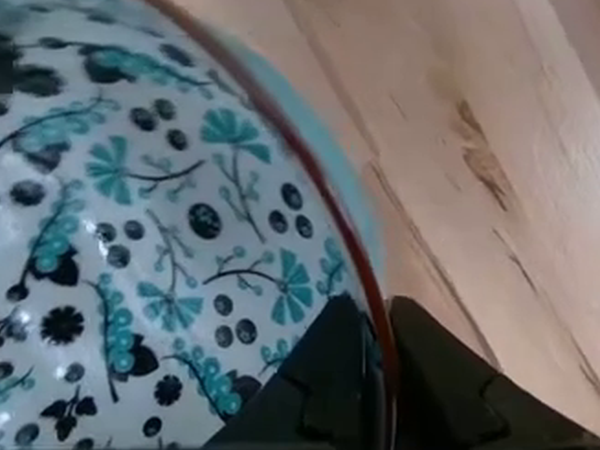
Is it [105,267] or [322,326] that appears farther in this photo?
[105,267]

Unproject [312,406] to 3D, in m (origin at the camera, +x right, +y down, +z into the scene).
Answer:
(0.001, 0.020, 0.066)

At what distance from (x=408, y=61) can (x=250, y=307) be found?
15.8 cm

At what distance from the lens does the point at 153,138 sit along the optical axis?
132mm

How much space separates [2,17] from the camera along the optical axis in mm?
108

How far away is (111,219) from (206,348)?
3.8 cm

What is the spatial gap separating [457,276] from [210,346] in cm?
16.4

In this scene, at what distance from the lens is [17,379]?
0.145 m

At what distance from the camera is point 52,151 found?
0.138m

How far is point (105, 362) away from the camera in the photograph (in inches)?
5.74

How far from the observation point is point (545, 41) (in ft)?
0.743

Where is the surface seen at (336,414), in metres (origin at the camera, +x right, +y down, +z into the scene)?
(0.004, 0.020, 0.065)

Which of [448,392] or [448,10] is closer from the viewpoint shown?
[448,392]

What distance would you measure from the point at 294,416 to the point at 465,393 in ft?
0.066

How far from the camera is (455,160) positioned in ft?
0.845

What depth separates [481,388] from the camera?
0.070 meters

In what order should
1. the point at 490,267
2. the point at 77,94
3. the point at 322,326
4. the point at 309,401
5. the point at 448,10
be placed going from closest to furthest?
the point at 309,401
the point at 322,326
the point at 77,94
the point at 448,10
the point at 490,267

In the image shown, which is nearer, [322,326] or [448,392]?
[448,392]

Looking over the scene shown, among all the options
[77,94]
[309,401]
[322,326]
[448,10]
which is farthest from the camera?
[448,10]

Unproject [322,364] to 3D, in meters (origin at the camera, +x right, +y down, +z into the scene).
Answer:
(0.003, 0.018, 0.077)

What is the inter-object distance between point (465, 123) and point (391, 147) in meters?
0.035

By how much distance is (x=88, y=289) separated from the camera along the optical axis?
14.7 cm

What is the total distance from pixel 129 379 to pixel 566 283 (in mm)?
190
